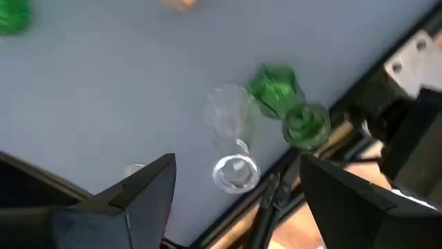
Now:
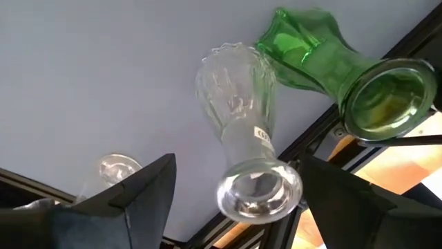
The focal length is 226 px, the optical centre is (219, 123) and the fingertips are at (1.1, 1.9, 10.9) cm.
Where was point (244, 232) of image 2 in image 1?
[237, 239]
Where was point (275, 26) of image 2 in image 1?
[260, 75]
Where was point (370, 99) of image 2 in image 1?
[299, 122]
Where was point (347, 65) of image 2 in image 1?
[293, 103]
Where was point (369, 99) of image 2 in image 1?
[299, 122]
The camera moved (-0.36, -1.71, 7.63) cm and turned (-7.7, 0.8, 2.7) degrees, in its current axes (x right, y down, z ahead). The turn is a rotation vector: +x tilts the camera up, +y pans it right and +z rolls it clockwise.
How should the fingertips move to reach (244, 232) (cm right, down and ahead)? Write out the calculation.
In image 1: (237, 239)
Lens distortion: small
Without the rotation = (237, 239) rotated by (7.7, -0.8, -2.7) degrees = (237, 202)
Shift in y = 202 - 232 = -30 px
Pixels from centre = 202 - 123 = 79 px
Depth = (focal length · move down - pixels from centre · move ahead) / shift = (226 · (-1.71) - 79 · 7.63) / (-30) = (-386.46 - 602.77) / (-30) = -989.23 / (-30) = 33.0 cm
Right of the camera ≈ 3.6 cm
Down from the camera ≈ 16.1 cm
Offset = (right, down, depth) - fingertips = (3.6, 16.1, 33.0) - (1.1, 1.9, 10.9) = (2.5, 14.2, 22.1) cm
Between the fingers? no
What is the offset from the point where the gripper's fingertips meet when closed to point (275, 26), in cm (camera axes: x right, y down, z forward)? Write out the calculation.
In image 1: (260, 75)
Lens distortion: small
Without the rotation = (260, 75) rotated by (7.7, -0.8, -2.7) degrees = (255, 40)
Shift in x = 255 - 275 = -20 px
Pixels from centre = 255 - 219 = 36 px
Depth = (focal length · move right - pixels from centre · move ahead) / shift = (226 · (-0.36) - 36 · 7.63) / (-20) = (-81.36 - 274.68) / (-20) = -356.04 / (-20) = 17.8 cm
Right of the camera = (x - centre x) · depth / focal length = (275 - 219) · 17.8 / 226 = 4.4 cm
Down from the camera = (y - centre y) · depth / focal length = (26 - 123) · 17.8 / 226 = -7.6 cm
Offset = (right, down, depth) - fingertips = (4.4, -7.6, 17.8) - (1.1, 1.9, 10.9) = (3.3, -9.5, 6.9) cm
Between the fingers? no
